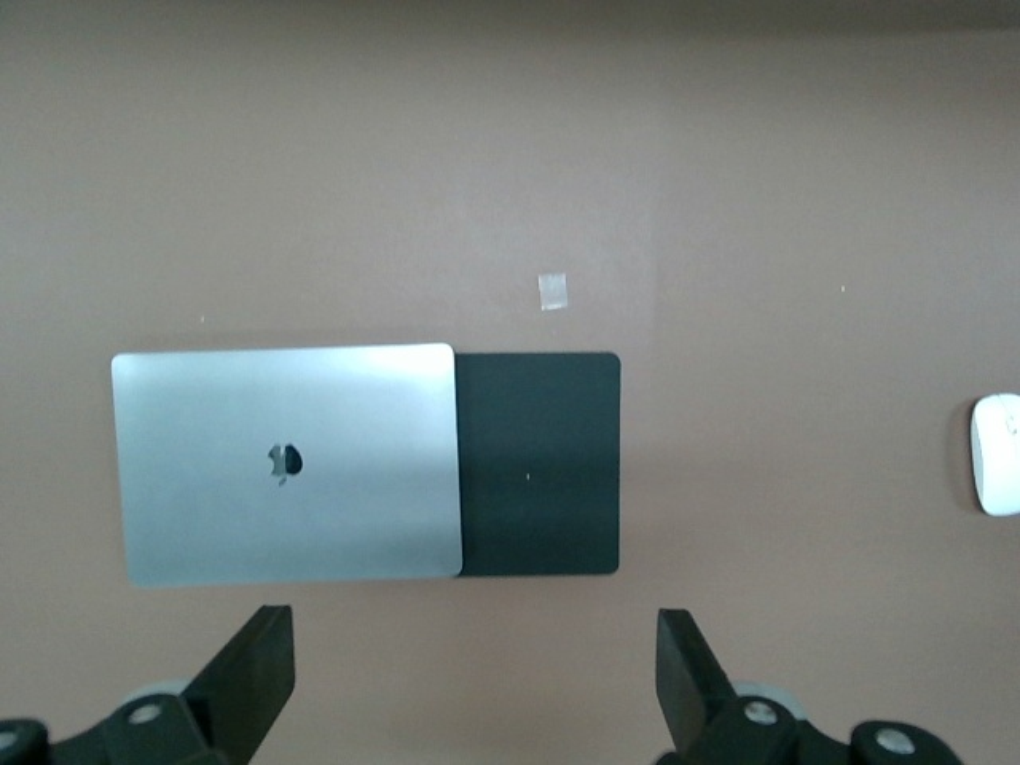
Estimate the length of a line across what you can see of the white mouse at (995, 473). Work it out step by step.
True size ≈ 11.2 cm
Opposite edges: (995, 396), (995, 515)
Size in pixels = 515 - 396 = 119 px
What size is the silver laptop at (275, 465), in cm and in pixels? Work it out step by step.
True size ≈ 30.2 cm
Opposite edges: (120, 470), (457, 460)
Size in pixels = √((457 - 120)² + (470 - 460)²) = 337 px
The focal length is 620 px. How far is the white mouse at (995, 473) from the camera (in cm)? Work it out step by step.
Depth = focal length · true size / size in pixels = 620 · 11.2 / 119 = 58.4 cm
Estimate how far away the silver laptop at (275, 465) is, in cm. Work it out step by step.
Depth = focal length · true size / size in pixels = 620 · 30.2 / 337 = 55.6 cm
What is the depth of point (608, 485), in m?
0.567
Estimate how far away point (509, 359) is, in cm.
55.6
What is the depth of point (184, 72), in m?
0.530
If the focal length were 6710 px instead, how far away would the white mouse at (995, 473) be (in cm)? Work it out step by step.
Depth = focal length · true size / size in pixels = 6710 · 11.2 / 119 = 631.5 cm
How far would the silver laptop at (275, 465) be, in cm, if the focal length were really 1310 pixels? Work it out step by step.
Depth = focal length · true size / size in pixels = 1310 · 30.2 / 337 = 117.4 cm
